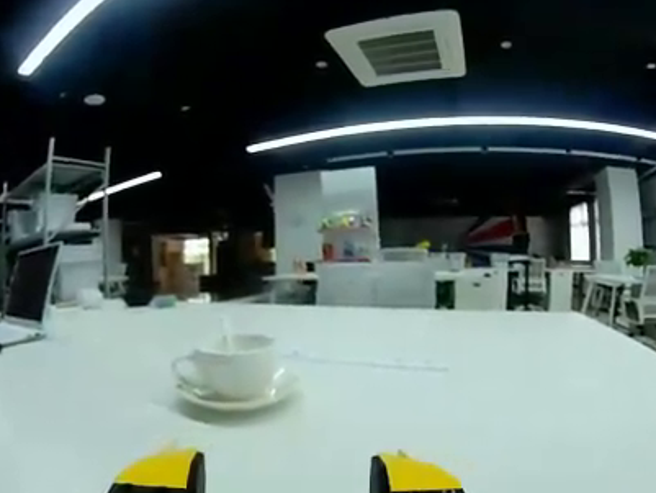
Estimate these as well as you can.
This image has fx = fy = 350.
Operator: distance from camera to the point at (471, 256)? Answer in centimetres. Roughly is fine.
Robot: It's roughly 517 centimetres from the lens.
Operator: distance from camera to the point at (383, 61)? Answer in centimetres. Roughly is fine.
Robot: It's roughly 243 centimetres from the lens.
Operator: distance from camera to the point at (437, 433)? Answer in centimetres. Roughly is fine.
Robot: It's roughly 28 centimetres from the lens.
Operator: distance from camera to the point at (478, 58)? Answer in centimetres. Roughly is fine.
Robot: It's roughly 243 centimetres from the lens.
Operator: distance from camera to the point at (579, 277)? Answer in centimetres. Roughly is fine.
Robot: It's roughly 443 centimetres from the lens.
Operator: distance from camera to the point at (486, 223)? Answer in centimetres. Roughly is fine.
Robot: It's roughly 513 centimetres from the lens.
